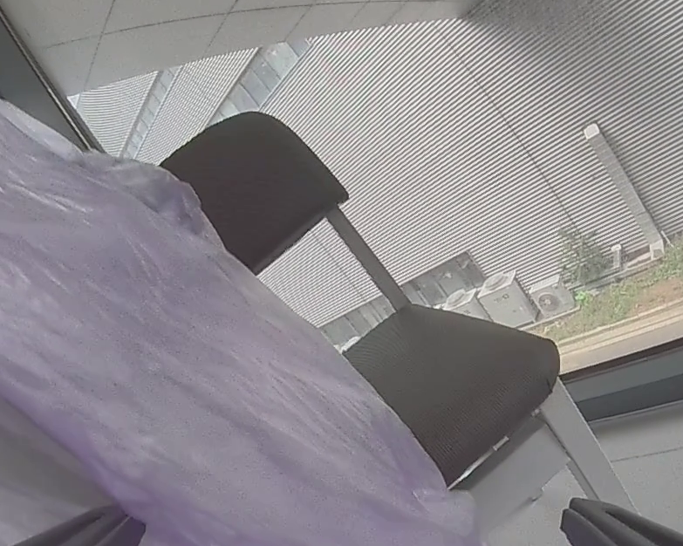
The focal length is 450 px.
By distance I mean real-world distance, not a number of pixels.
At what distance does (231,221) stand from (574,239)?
1.963ft

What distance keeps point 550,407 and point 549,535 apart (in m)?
0.486

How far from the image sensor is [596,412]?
2.407ft

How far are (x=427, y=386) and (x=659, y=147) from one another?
2.053 feet

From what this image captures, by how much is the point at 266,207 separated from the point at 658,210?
0.651m

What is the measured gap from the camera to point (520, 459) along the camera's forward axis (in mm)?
289

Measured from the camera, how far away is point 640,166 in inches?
26.44

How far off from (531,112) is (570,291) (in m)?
0.341

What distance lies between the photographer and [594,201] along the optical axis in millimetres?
726

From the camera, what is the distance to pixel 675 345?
2.186ft

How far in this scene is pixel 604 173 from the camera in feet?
2.294

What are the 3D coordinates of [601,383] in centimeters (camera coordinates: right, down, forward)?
(47.1, 19.8, 73.6)

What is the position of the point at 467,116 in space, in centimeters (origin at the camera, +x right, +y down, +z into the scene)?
(22.7, -28.3, 77.8)

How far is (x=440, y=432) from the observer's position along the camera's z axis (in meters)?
0.282

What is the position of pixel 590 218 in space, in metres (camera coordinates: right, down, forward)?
(0.442, -0.099, 0.741)

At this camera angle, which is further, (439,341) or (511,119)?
(511,119)

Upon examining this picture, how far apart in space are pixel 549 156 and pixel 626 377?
0.410 metres

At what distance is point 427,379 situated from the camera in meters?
0.351

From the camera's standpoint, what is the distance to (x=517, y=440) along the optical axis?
29.3 centimetres
